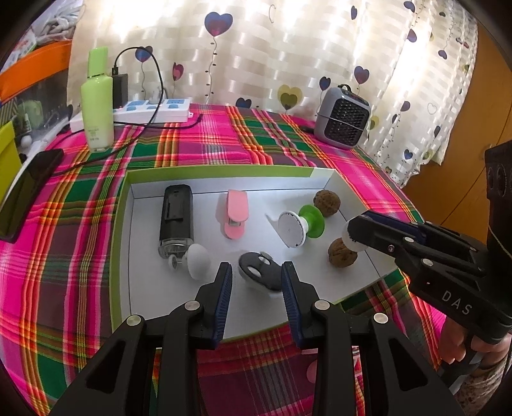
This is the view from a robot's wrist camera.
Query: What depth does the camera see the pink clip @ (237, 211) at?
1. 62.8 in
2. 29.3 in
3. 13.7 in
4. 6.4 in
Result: 4.
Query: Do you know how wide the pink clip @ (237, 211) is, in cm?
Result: 1.8 cm
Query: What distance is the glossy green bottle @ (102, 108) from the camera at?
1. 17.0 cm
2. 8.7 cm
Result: 1.
